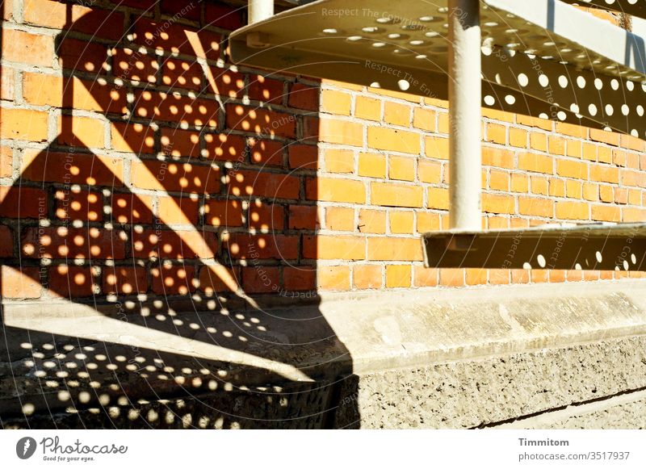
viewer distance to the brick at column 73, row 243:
2.2 metres
